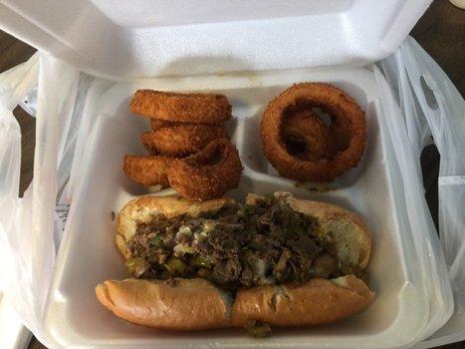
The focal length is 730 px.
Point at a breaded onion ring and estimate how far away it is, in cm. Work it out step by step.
Position in the image: (339, 118)
Opposite edges: (261, 137), (365, 125)
Apparent span = sqrt((365 - 261)^2 + (137 - 125)^2) = 105 px
Real span: about 7.9 cm
Depth = focal length * real span / apparent span = 730 * 7.9 / 105 = 54.9 cm
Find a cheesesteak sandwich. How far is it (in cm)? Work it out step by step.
Position in the image: (239, 262)
Opposite edges: (96, 288), (368, 258)
Apparent span = sqrt((368 - 96)^2 + (288 - 258)^2) = 274 px
Real span: about 17.9 cm
Depth = focal length * real span / apparent span = 730 * 17.9 / 274 = 47.7 cm
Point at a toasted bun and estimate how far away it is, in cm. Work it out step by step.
Position in the image: (249, 300)
Opposite edges: (96, 288), (364, 266)
Apparent span = sqrt((364 - 96)^2 + (288 - 266)^2) = 269 px
Real span: about 17.1 cm
Depth = focal length * real span / apparent span = 730 * 17.1 / 269 = 46.4 cm
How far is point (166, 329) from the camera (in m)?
0.47
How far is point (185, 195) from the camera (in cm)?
51.0
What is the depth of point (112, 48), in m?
0.56
